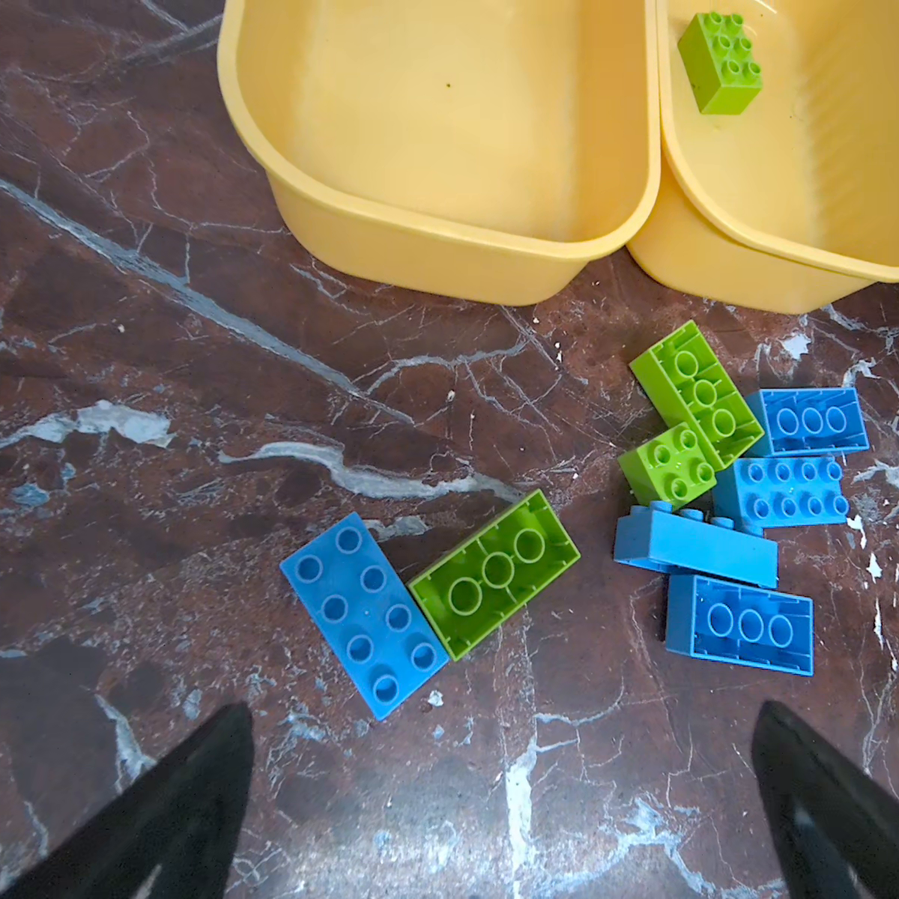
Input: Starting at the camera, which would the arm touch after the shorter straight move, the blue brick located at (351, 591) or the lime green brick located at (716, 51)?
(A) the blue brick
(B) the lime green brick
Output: A
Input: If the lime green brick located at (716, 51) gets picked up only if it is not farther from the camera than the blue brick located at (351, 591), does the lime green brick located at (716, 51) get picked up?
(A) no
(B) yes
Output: A
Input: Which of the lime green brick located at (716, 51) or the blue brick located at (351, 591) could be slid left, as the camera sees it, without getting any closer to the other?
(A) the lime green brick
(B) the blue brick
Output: B
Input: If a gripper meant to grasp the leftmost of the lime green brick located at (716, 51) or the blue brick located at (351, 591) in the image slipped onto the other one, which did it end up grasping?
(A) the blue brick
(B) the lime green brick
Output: B
